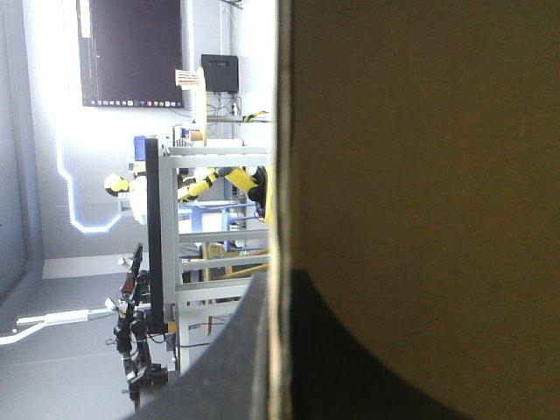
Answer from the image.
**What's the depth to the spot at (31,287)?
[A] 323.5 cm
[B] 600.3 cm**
B

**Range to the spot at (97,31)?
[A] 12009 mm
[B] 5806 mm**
B

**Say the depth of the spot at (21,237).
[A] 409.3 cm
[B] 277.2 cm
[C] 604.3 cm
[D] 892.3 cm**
C

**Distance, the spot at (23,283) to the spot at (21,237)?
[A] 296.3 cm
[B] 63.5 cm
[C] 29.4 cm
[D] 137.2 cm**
B

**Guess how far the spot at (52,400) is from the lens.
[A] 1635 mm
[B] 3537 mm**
B

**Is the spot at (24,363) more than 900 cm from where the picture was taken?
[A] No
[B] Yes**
A

